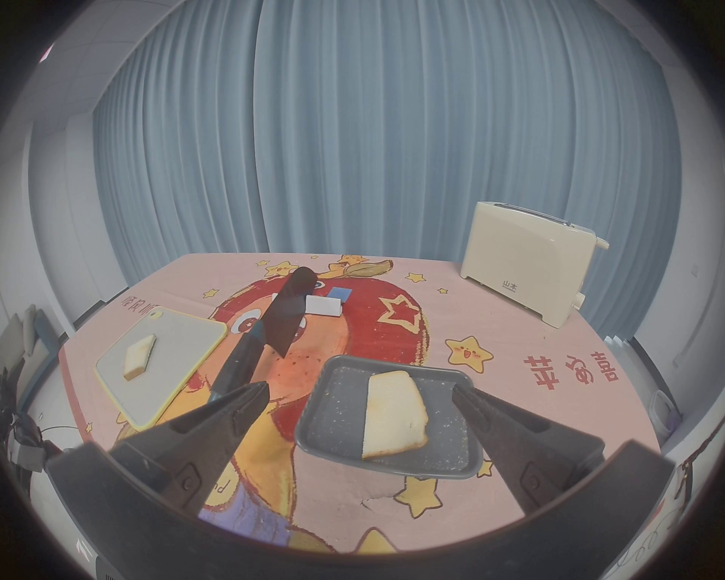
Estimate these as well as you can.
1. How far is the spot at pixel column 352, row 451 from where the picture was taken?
The spot at pixel column 352, row 451 sits 5.2 inches from the camera.
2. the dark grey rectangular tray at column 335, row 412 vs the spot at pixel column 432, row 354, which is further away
In terms of distance to the camera, between the dark grey rectangular tray at column 335, row 412 and the spot at pixel column 432, row 354 the larger belongs to the spot at pixel column 432, row 354.
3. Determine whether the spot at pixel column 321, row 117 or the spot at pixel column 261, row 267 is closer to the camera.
Between the spot at pixel column 321, row 117 and the spot at pixel column 261, row 267, the lens is nearest to the spot at pixel column 261, row 267.
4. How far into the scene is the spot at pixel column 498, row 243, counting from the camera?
In this image, the depth of the spot at pixel column 498, row 243 is roughly 11.7 inches.
